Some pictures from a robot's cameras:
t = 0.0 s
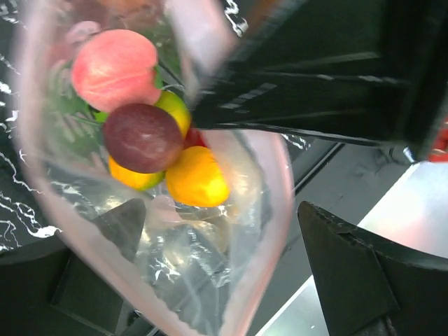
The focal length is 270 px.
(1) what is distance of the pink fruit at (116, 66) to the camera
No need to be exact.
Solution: 221 millimeters
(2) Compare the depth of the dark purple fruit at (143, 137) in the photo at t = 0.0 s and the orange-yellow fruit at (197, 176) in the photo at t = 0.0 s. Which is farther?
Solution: the orange-yellow fruit
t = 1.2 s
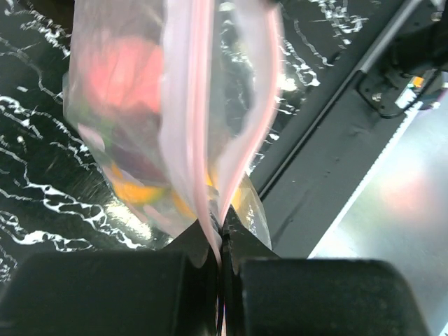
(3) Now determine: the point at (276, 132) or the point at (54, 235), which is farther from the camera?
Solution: the point at (276, 132)
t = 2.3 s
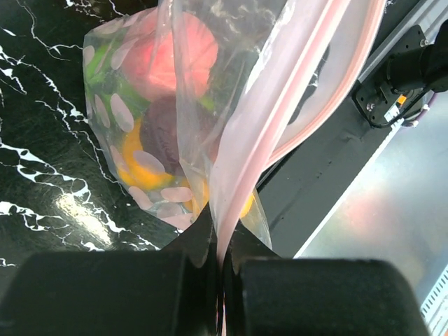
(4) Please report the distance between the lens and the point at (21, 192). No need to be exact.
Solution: 288 millimeters
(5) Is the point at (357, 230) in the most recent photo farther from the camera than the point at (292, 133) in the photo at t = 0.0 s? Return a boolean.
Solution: true
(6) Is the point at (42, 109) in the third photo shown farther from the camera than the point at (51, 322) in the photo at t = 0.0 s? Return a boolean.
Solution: true
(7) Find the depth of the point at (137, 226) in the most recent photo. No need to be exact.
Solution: 337 millimeters
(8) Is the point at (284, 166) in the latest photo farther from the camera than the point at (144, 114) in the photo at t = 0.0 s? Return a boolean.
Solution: true
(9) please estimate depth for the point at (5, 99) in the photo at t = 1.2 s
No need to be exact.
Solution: 316 millimeters
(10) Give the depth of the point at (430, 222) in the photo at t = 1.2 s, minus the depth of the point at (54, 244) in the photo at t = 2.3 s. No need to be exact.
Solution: 190 millimeters
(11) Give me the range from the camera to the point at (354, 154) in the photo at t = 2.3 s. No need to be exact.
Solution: 457 millimeters
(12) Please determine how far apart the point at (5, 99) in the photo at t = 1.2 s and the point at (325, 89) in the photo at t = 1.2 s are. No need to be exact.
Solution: 428 millimeters
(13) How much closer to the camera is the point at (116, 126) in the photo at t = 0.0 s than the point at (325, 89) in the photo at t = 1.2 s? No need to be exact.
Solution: 221 millimeters
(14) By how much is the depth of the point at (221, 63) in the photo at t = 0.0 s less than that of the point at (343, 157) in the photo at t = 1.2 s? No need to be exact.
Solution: 335 millimeters
